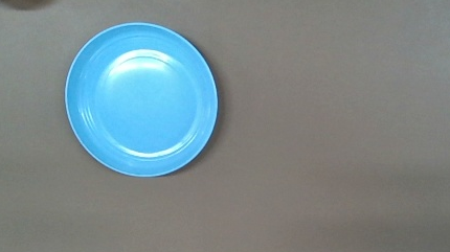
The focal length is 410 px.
Tell me the width of the blue plate near (x=140, y=89) in the real world.
a: 9 cm
b: 20 cm

b

